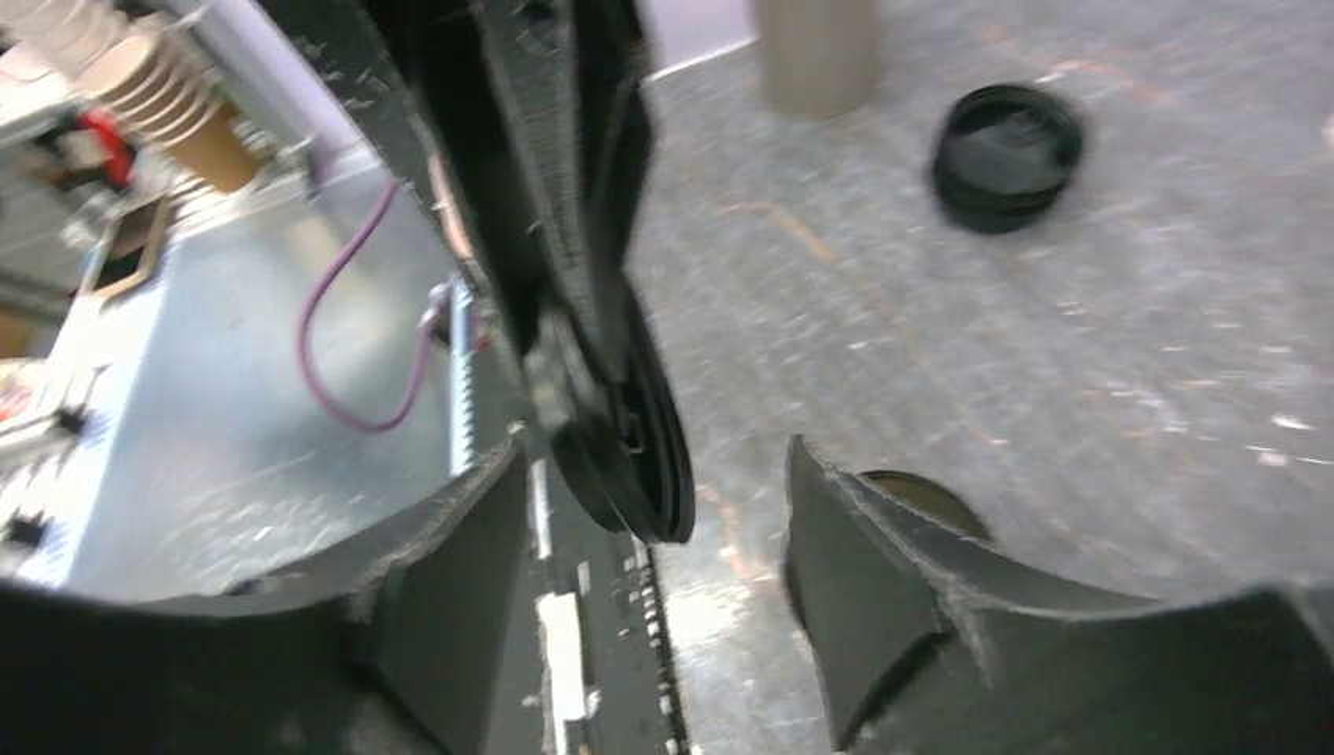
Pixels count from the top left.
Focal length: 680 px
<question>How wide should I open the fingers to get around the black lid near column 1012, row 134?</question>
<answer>86 millimetres.</answer>
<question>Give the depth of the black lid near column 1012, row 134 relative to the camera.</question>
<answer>451 millimetres.</answer>
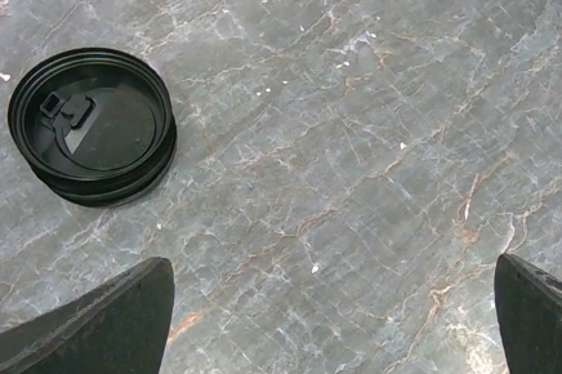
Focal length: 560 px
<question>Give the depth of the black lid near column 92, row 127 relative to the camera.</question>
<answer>342 millimetres.</answer>
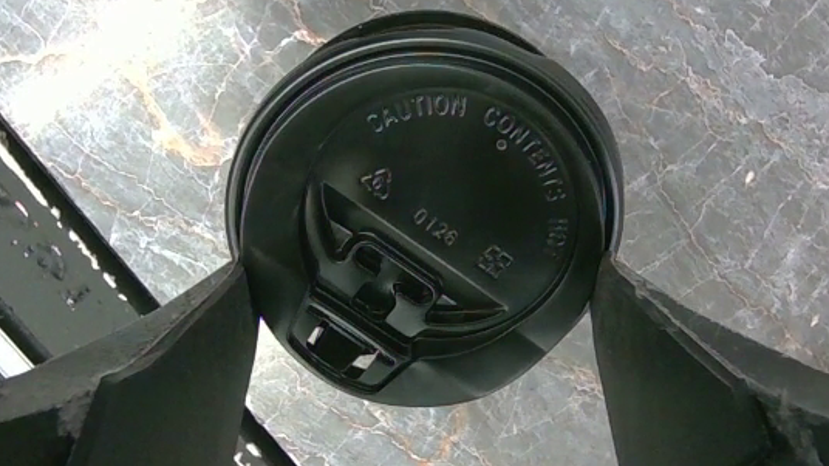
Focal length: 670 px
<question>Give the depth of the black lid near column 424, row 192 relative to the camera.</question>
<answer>140 millimetres.</answer>
